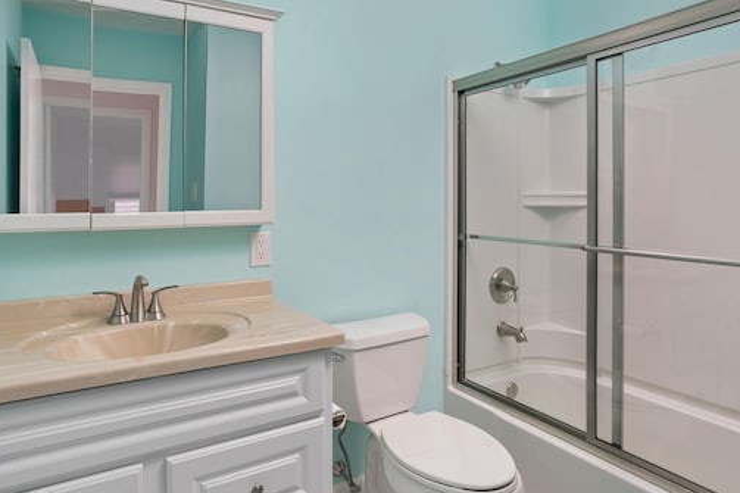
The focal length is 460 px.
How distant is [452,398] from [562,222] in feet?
3.06

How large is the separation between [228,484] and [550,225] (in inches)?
67.4

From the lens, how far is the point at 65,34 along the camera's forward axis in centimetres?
126

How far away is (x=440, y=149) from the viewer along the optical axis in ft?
6.97

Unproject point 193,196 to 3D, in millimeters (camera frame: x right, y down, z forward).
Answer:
(-578, -163, 1471)

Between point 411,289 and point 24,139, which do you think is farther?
point 411,289

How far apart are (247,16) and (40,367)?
1.22 meters

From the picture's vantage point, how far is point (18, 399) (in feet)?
2.77

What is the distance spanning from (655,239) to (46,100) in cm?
204

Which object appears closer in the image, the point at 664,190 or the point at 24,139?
the point at 24,139

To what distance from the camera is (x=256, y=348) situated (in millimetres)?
1105

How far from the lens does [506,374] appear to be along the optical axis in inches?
85.9

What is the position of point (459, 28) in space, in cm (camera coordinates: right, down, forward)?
(41, -101, 217)

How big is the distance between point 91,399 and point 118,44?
103 centimetres

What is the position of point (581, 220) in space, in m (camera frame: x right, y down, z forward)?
(0.83, -0.11, 1.90)

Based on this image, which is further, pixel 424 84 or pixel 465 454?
pixel 424 84

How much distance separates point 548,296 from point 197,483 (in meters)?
1.72

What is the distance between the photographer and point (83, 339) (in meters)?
1.21

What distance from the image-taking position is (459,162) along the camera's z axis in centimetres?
216

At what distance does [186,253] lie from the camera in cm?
153

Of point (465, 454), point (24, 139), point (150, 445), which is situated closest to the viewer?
point (150, 445)

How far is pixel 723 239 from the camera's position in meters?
1.76

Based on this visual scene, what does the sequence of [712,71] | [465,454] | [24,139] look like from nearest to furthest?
[24,139] < [465,454] < [712,71]
